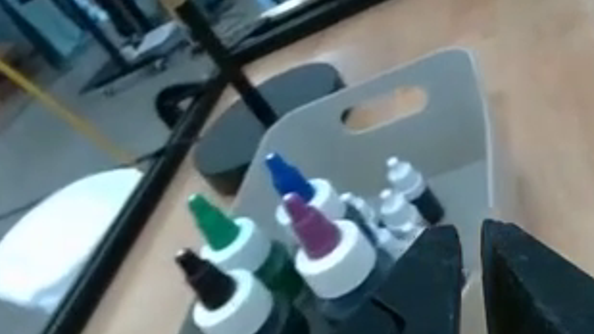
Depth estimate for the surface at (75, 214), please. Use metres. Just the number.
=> 1.46
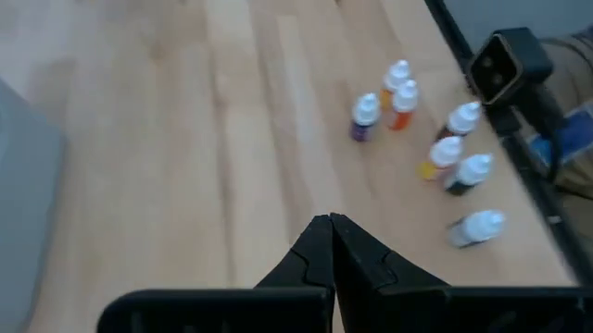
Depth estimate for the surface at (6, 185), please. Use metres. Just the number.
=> 0.20
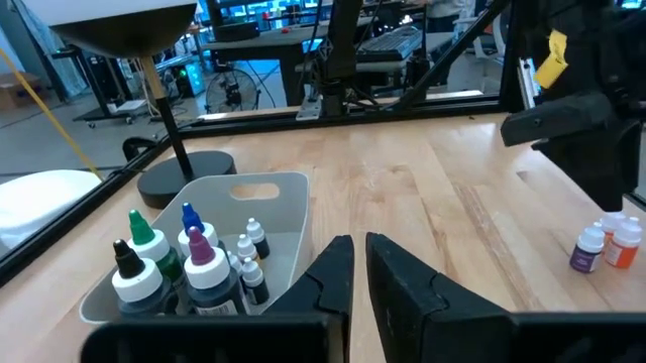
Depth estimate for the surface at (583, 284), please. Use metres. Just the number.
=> 0.29
